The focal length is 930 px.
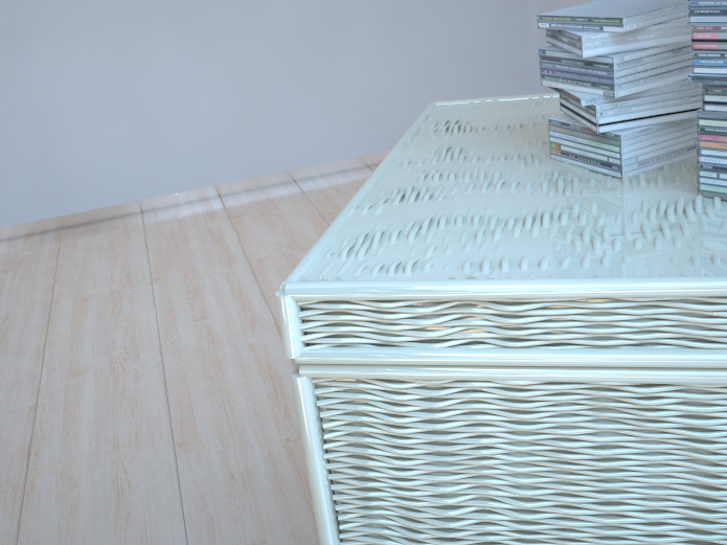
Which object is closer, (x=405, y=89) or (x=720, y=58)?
(x=720, y=58)

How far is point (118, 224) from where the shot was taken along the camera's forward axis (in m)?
2.84

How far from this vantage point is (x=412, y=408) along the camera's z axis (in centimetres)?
88

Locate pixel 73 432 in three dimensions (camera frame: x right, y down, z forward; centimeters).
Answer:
(-53, 29, 170)

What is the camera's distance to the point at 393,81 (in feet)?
9.83

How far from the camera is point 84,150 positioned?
9.24 feet

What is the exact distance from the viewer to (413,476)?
0.92 m

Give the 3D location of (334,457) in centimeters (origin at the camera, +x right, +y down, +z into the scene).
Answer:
(-3, 18, 94)

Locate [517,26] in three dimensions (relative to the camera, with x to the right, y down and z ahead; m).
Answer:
(0.51, -0.81, 3.04)

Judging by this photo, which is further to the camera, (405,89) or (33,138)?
(405,89)

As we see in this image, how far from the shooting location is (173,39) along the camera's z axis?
2.77 m

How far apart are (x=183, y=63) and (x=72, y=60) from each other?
33cm

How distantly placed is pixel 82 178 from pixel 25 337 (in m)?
0.84

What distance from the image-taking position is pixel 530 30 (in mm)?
3059

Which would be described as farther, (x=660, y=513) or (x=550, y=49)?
(x=550, y=49)

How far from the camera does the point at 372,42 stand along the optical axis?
2.93 metres

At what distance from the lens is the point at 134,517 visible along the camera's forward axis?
143 centimetres

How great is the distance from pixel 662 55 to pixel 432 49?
2041mm

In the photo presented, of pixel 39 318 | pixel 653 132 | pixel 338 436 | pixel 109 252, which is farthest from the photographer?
pixel 109 252

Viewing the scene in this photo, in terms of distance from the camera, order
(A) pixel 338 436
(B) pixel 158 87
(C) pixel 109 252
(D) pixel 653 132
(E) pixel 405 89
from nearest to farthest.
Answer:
(A) pixel 338 436
(D) pixel 653 132
(C) pixel 109 252
(B) pixel 158 87
(E) pixel 405 89

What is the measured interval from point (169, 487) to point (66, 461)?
0.77 ft

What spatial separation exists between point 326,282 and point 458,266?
12 cm

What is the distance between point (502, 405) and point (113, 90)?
2.22 meters
